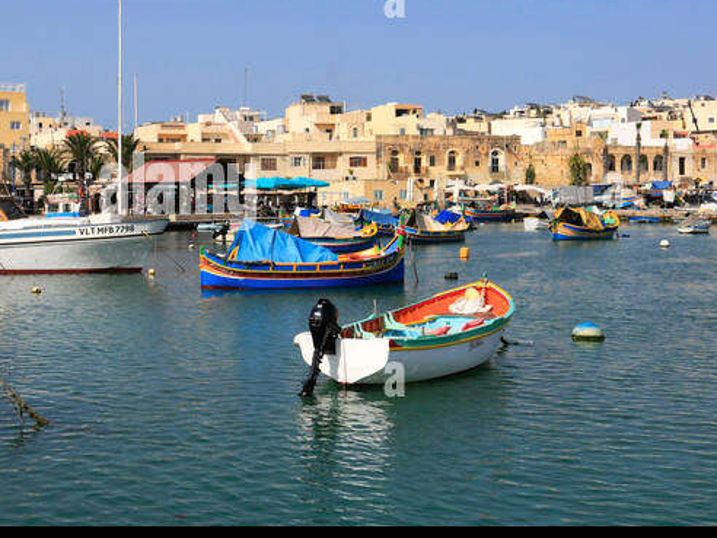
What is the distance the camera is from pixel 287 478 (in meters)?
16.3

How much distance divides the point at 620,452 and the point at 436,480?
10.7 ft

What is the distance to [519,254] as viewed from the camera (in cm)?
6663

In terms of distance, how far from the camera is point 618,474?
17056 mm

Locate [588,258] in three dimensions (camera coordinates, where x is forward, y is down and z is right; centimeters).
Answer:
(6328, -52, 1136)

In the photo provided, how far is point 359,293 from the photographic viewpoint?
4254 cm

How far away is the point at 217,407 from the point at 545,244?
189ft

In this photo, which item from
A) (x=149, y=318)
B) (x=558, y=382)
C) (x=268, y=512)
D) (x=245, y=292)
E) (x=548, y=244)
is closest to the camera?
(x=268, y=512)

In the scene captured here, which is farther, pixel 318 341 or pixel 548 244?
pixel 548 244

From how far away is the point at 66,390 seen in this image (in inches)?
872

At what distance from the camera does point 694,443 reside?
19215mm

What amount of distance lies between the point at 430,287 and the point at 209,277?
343 inches

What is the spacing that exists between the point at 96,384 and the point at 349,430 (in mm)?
5978

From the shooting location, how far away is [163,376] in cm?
2397

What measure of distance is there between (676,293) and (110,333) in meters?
22.2

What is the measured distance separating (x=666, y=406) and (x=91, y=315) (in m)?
17.4

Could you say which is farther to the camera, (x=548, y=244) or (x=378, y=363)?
(x=548, y=244)

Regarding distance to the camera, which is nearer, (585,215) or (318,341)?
(318,341)

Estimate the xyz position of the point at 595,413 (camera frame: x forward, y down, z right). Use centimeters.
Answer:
(2146, 246, 397)

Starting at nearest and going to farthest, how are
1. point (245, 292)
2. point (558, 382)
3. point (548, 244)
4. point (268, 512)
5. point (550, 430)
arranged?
1. point (268, 512)
2. point (550, 430)
3. point (558, 382)
4. point (245, 292)
5. point (548, 244)

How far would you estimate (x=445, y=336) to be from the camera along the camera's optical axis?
23.3 metres

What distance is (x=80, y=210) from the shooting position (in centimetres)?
6317

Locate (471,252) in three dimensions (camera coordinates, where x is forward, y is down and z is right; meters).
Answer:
(68.49, -0.89, 6.09)
